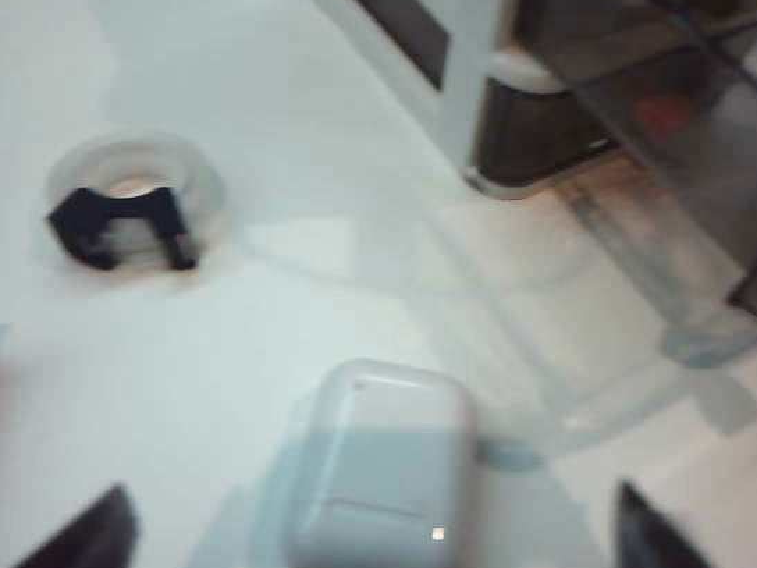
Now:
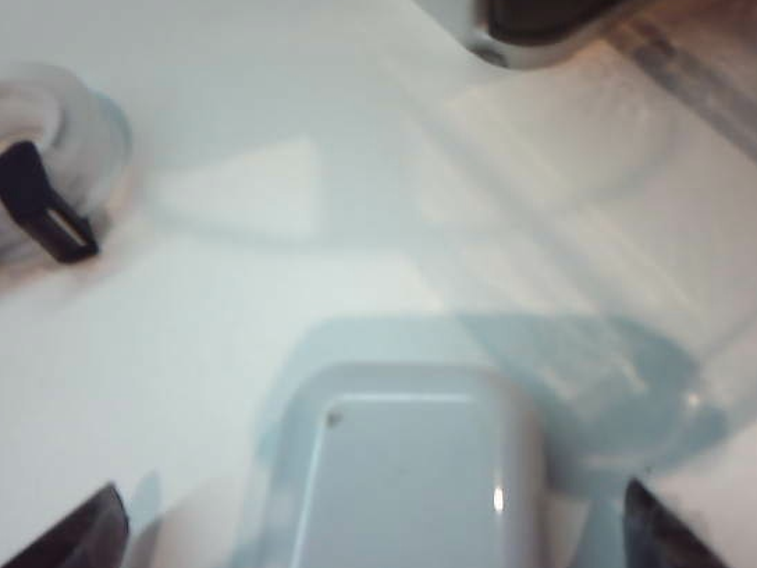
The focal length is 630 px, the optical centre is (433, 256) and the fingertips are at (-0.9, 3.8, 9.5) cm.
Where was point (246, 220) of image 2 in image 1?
[303, 262]
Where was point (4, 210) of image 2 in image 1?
[148, 228]
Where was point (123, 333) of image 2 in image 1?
[209, 322]
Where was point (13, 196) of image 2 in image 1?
[158, 221]
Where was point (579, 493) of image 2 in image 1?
[495, 465]
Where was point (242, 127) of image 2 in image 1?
[305, 201]
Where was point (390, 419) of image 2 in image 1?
[391, 392]
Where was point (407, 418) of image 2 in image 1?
[401, 392]
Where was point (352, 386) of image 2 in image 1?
[369, 371]
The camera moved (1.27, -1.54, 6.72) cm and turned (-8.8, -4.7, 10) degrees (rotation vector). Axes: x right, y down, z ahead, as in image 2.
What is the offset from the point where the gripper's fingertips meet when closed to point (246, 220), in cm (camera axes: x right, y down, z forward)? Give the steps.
Match in image 1: (303, 262)
Lens distortion: small
With the camera's turn undone = (303, 262) rotated by (8.8, 4.7, -10) degrees = (350, 184)
Shift in x = 350 - 246 = 104 px
Pixels from centre = 350 - 433 = -83 px
Depth = (focal length * move right - pixels from centre * move ahead) / shift = (630 * 1.27 - (-83) * 6.72) / 104 = (800.1 - (-557.76)) / 104 = 1357.86 / 104 = 13.1 cm
Right of the camera = (x - centre x) * depth / focal length = (246 - 433) * 13.1 / 630 = -3.9 cm
Down from the camera = (y - centre y) * depth / focal length = (220 - 256) * 13.1 / 630 = -0.7 cm
From the fingertips = (right, down, depth) - fingertips = (-3.9, -0.7, 13.1) - (-0.9, 3.8, 9.5) = (-3.0, -4.5, 3.6) cm
Between the fingers? no
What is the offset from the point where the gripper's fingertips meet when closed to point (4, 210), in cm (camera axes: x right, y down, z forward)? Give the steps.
Match in image 1: (148, 228)
Lens distortion: small
With the camera's turn undone = (148, 228) rotated by (8.8, 4.7, -10) degrees = (196, 178)
Shift in x = 196 - 4 = 192 px
Pixels from centre = 196 - 433 = -237 px
Depth = (focal length * move right - pixels from centre * move ahead) / shift = (630 * 1.27 - (-237) * 6.72) / 192 = (800.1 - (-1592.64)) / 192 = 2392.74 / 192 = 12.5 cm
Right of the camera = (x - centre x) * depth / focal length = (4 - 433) * 12.5 / 630 = -8.5 cm
Down from the camera = (y - centre y) * depth / focal length = (210 - 256) * 12.5 / 630 = -0.9 cm
From the fingertips = (right, down, depth) - fingertips = (-8.5, -0.9, 12.5) - (-0.9, 3.8, 9.5) = (-7.6, -4.7, 3.0) cm
Between the fingers? no
